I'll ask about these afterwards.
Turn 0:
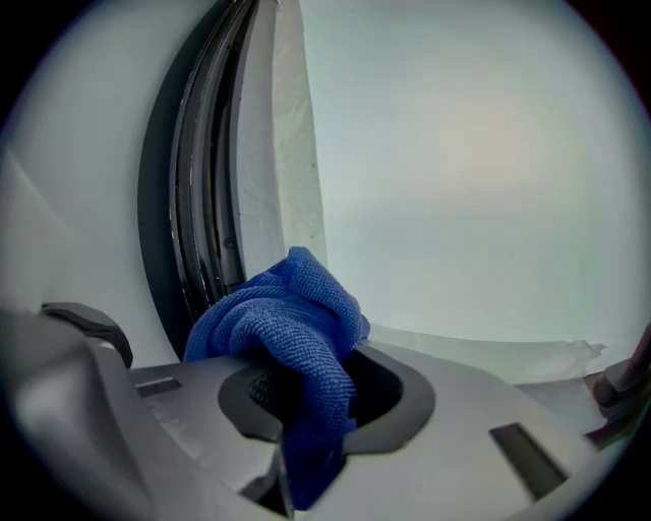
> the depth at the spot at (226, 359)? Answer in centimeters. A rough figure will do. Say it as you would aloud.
Six centimetres
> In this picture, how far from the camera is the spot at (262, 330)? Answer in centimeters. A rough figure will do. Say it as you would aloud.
Seven centimetres
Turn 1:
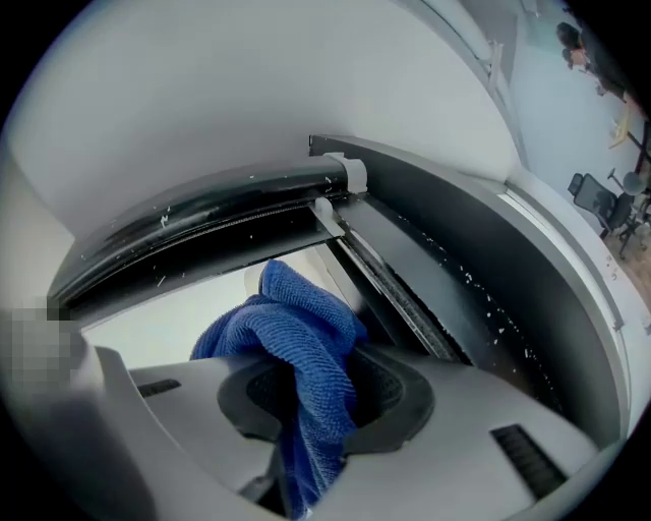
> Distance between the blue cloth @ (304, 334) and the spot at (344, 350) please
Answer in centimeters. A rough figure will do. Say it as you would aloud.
Three centimetres
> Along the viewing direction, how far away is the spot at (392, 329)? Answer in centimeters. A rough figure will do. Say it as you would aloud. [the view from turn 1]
Seven centimetres
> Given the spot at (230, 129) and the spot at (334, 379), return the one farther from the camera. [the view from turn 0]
The spot at (230, 129)
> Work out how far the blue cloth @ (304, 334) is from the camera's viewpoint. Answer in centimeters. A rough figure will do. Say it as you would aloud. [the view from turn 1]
Seven centimetres
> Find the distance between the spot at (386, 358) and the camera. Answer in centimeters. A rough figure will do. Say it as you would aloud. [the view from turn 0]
Seven centimetres
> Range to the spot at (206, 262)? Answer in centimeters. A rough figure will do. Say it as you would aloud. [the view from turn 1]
Seven centimetres
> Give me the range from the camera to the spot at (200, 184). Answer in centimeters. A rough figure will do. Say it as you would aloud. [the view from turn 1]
Seven centimetres
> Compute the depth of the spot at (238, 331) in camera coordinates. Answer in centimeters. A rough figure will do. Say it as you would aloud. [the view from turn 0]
Seven centimetres
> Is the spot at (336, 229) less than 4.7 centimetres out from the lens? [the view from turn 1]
No
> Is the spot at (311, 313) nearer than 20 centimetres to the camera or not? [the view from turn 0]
Yes
